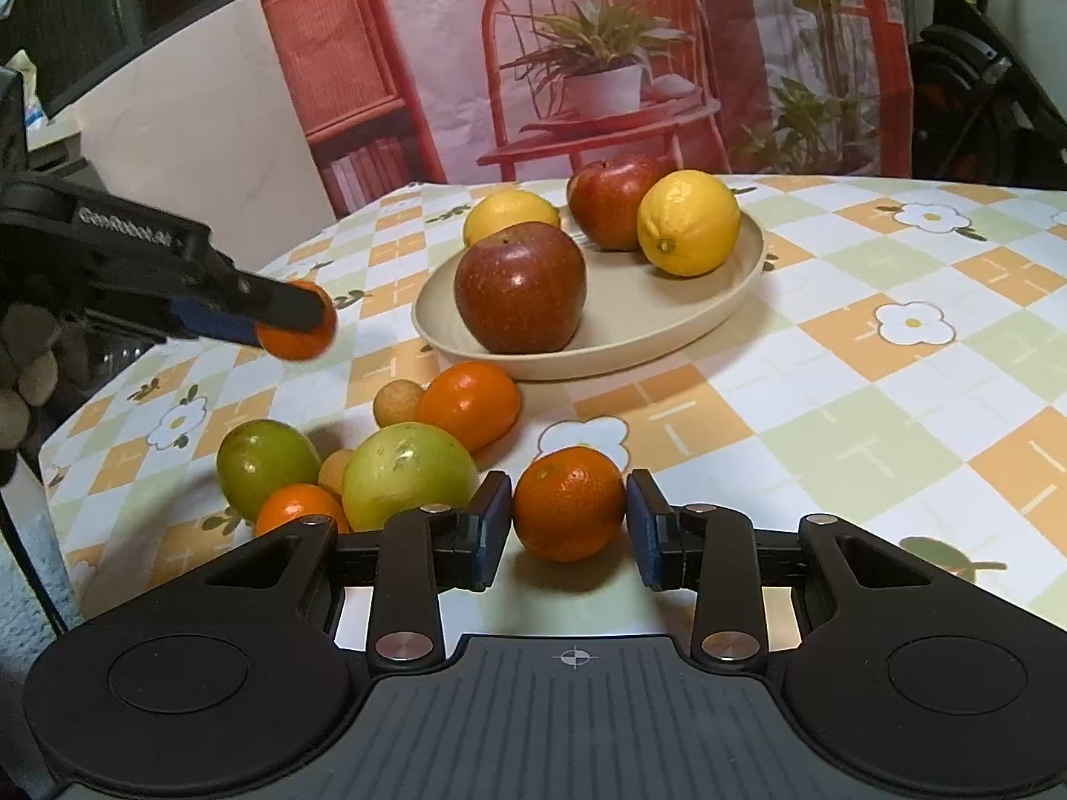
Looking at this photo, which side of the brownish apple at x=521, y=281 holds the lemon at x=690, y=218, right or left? Right
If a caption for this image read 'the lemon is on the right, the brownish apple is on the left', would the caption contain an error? No
